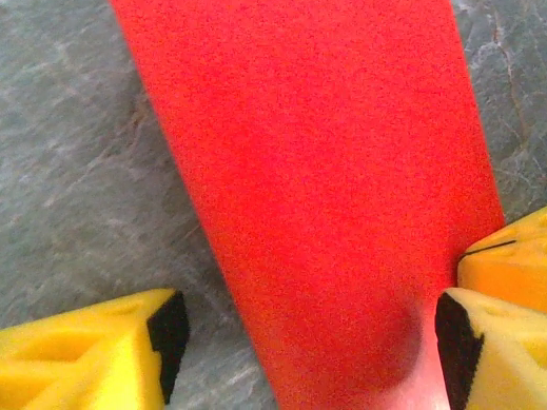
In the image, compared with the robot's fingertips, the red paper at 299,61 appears higher.
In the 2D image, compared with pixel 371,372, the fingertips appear higher.
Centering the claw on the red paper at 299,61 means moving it 1 millimetre left and 51 millimetres up.
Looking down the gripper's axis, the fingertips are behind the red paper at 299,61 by 25 millimetres.
